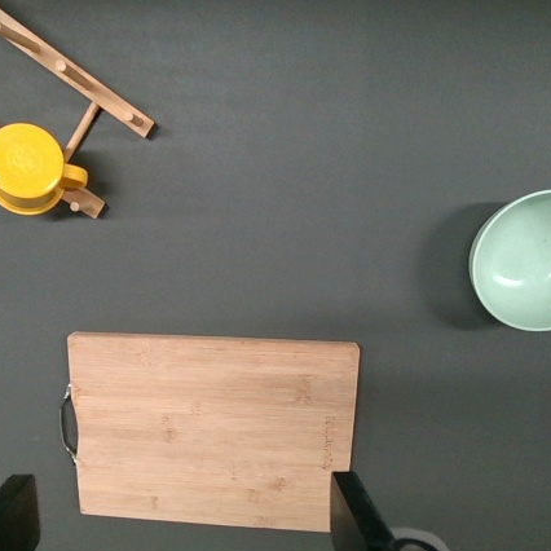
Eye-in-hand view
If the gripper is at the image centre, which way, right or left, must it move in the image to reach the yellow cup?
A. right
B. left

B.

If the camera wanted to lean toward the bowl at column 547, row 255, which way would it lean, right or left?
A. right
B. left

A.

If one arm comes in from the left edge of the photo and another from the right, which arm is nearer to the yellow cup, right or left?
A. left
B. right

A.

